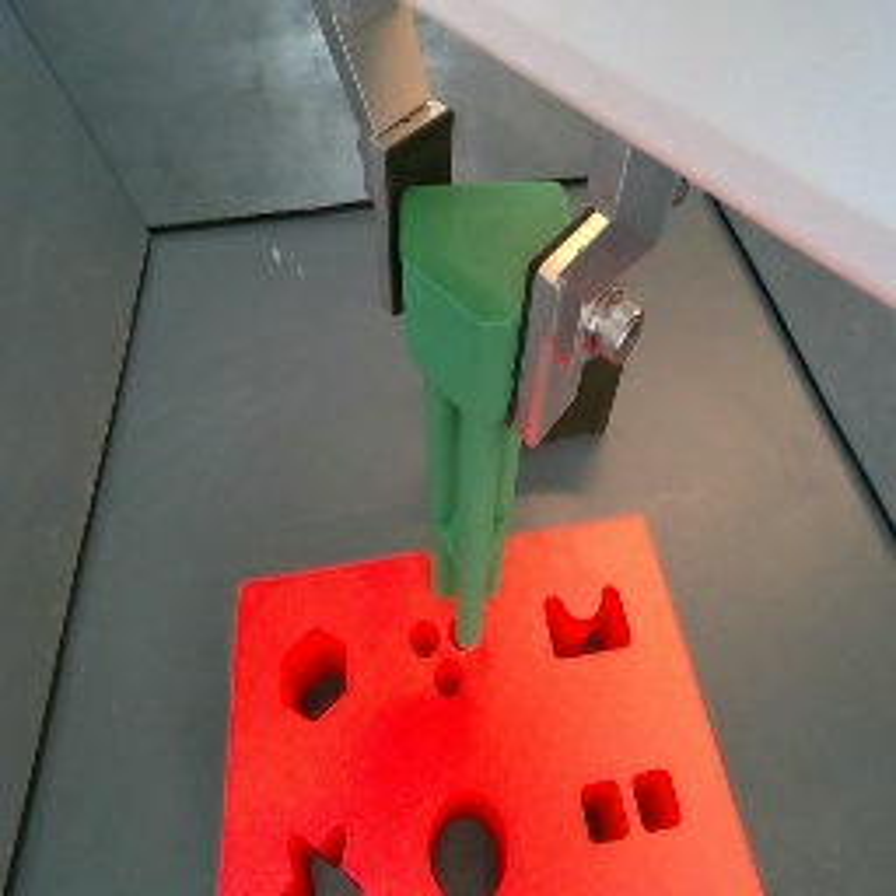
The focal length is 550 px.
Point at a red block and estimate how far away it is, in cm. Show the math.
Location: (579, 736)
Edges: (232, 707), (701, 707)
Size in the image = 701 − 232 = 469 px
True size ≈ 22.8 cm
Depth = focal length × true size ÷ size in the image = 550 × 22.8 ÷ 469 = 26.7 cm
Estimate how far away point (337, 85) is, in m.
0.475
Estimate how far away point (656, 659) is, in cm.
27.5
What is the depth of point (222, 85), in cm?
46.6
